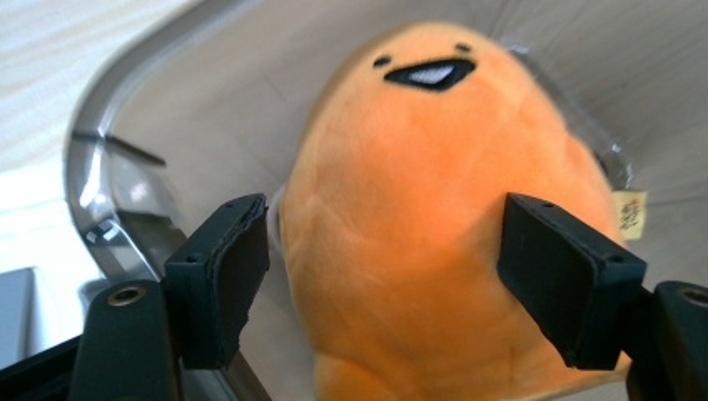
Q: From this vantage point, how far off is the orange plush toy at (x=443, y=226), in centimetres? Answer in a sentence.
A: The scene depth at the orange plush toy at (x=443, y=226) is 9.1 cm.
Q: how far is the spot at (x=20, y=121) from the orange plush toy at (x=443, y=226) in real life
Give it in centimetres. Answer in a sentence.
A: The segment joining the orange plush toy at (x=443, y=226) and the spot at (x=20, y=121) has a length of 26.9 cm.
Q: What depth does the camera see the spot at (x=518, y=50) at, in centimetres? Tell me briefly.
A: The depth of the spot at (x=518, y=50) is 23.2 cm.
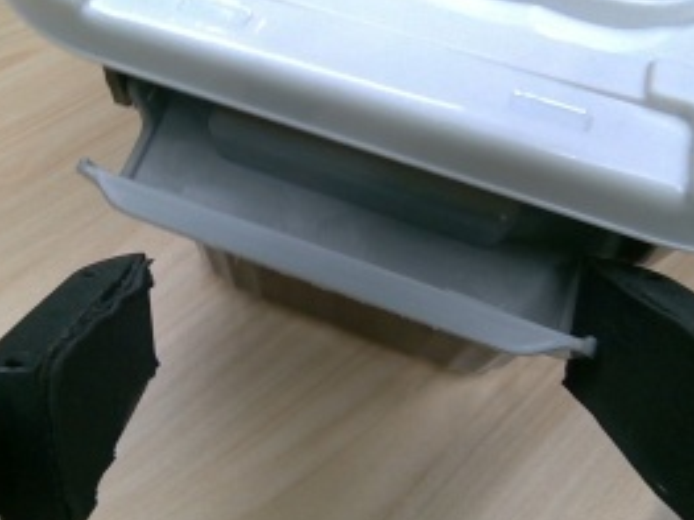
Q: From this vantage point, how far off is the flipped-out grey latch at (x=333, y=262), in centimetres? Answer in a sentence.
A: The scene depth at the flipped-out grey latch at (x=333, y=262) is 8.6 cm.
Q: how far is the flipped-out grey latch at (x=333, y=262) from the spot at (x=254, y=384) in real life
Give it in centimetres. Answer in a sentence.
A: The segment joining the spot at (x=254, y=384) and the flipped-out grey latch at (x=333, y=262) has a length of 12.0 cm.
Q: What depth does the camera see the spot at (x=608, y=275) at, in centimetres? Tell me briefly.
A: The depth of the spot at (x=608, y=275) is 9.0 cm.
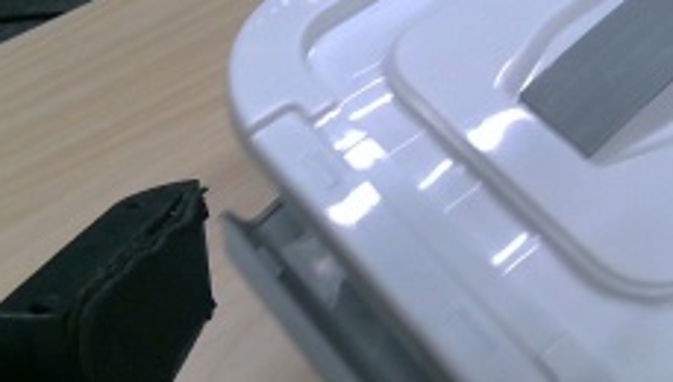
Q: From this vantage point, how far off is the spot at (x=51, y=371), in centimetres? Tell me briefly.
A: The scene depth at the spot at (x=51, y=371) is 6.8 cm.
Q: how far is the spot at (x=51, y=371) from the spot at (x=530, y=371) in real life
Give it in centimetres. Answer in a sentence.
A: The segment joining the spot at (x=530, y=371) and the spot at (x=51, y=371) has a length of 9.6 cm.
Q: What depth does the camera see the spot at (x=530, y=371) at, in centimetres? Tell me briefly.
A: The depth of the spot at (x=530, y=371) is 13.1 cm.
